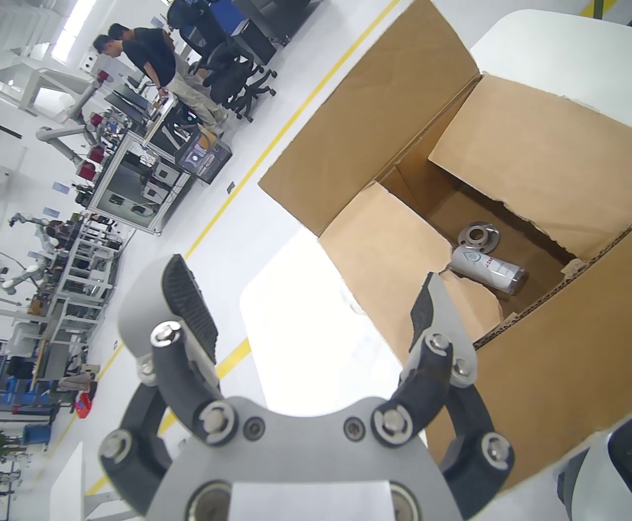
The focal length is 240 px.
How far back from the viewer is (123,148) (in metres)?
2.594

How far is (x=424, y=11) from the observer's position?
9.31 inches

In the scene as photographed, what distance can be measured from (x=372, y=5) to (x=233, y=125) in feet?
6.104

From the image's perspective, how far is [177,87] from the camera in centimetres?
259.3

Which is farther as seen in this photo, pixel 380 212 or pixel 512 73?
pixel 512 73

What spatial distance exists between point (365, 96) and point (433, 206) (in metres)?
0.219

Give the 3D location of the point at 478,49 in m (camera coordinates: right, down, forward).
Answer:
(0.369, -0.461, 0.461)

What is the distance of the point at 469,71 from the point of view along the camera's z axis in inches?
10.57

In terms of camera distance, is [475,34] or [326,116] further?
[475,34]

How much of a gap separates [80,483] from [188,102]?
355.2cm

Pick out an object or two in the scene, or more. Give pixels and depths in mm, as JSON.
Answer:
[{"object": "white bottle", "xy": [486, 269], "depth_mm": 318}, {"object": "metal flange", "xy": [477, 235], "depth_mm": 368}]

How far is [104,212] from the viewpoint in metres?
2.892

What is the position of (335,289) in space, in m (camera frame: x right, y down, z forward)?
(0.062, 0.058, 0.514)

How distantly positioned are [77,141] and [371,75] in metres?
5.756

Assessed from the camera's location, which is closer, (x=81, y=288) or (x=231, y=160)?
(x=231, y=160)

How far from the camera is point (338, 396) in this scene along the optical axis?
437 millimetres

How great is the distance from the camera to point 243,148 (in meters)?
2.501

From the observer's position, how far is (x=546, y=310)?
0.592 ft
